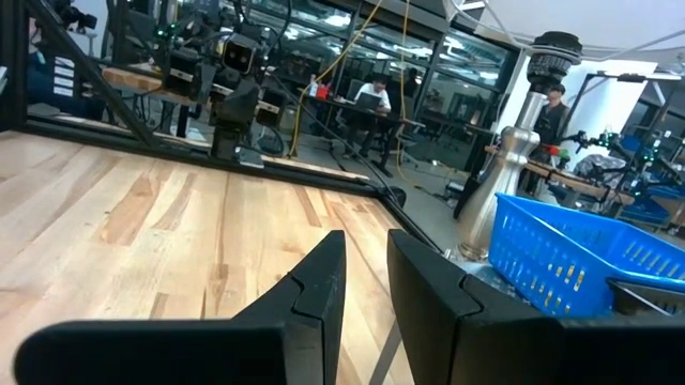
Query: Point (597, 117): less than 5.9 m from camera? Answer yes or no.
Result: yes
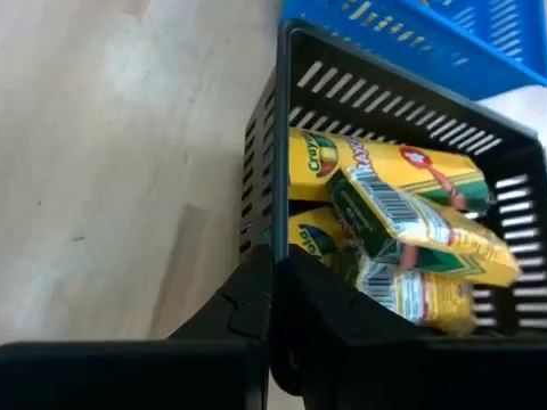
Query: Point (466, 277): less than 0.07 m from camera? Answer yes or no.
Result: no
